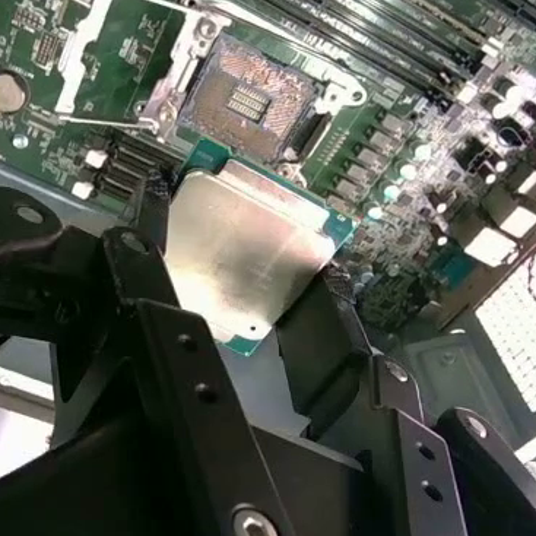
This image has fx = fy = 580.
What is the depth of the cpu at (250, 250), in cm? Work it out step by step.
Physical span: about 4.2 cm
Edges: (178, 187), (300, 293)
Span in pixels = sqrt((300 - 178)^2 + (293 - 187)^2) = 162 px
Distance = focal length * physical span / span in pixels = 580 * 4.2 / 162 = 15.0 cm
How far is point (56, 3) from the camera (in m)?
0.27
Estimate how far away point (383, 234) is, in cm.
33.9
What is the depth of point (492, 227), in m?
0.30
